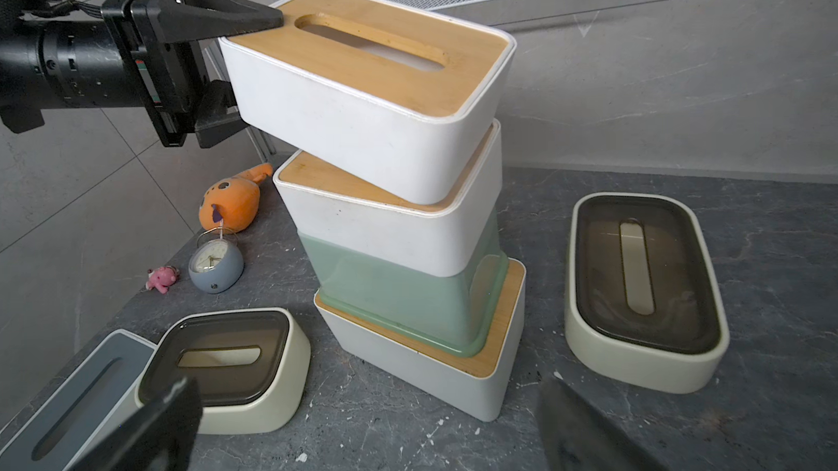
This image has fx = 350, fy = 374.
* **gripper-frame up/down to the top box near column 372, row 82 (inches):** 2.1 up
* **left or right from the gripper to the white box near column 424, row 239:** right
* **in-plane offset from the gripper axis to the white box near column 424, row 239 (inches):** 1.3 to the right, 1.9 down
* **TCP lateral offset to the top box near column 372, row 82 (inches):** 0.1 to the left
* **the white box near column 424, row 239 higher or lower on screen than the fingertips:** higher
